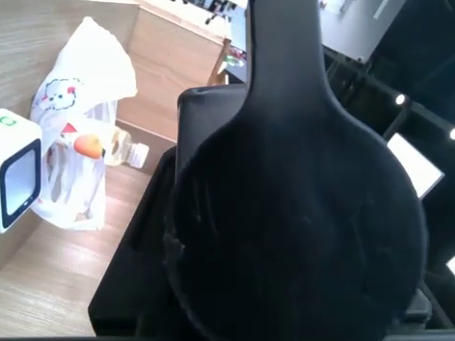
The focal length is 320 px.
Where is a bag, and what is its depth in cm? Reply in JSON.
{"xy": [89, 81], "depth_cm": 46.3}
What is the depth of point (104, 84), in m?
0.47
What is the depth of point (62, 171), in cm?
63.5
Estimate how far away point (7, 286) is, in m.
0.52
